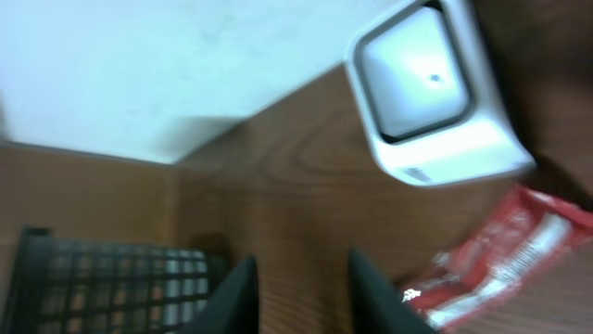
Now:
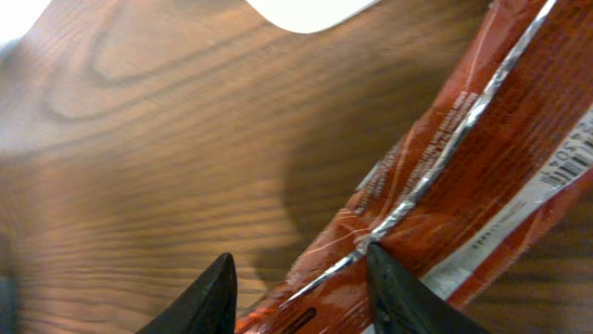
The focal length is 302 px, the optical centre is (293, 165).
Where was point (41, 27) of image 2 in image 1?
[263, 121]
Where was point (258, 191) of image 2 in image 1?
[388, 253]
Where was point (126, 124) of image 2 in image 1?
[315, 196]
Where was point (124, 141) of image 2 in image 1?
[312, 204]
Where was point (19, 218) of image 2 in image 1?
[235, 227]
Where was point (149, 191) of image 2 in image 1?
[325, 236]
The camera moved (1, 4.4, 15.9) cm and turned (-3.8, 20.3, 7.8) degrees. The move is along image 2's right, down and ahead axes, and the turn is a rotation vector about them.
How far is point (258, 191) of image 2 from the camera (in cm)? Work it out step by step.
Same point in image 1: (388, 253)
Lens distortion: small
Corrected for the turn = (388, 253) rotated by (3.8, -20.3, -7.8) degrees = (287, 222)
Parallax in y = 222 − 191 = 31 px
Pixels from centre = 222 − 165 = 57 px
Depth = (focal length × move down − pixels from centre × move ahead) / parallax = (302 × 4.4 − 57 × 15.9) / 31 = (1328.8 − 906.3) / 31 = 422.5 / 31 = 13.6 cm
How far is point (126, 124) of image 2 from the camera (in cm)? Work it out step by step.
Same point in image 1: (315, 196)
Lens distortion: small
Corrected for the turn = (315, 196) rotated by (3.8, -20.3, -7.8) degrees = (209, 181)
Parallax in x = 209 − 126 = 83 px
Pixels from centre = 209 − 293 = -84 px
Depth = (focal length × move right − pixels from centre × move ahead) / parallax = (302 × 1 − (-84) × 15.9) / 83 = (302 − (-1335.6)) / 83 = 1637.6 / 83 = 19.7 cm
